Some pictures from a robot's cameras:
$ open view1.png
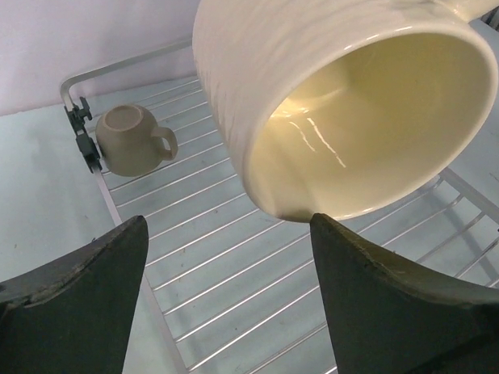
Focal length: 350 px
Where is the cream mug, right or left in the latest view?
right
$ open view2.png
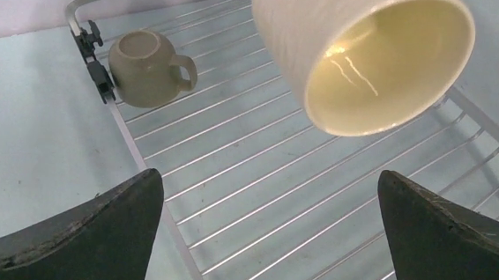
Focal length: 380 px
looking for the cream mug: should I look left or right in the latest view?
right
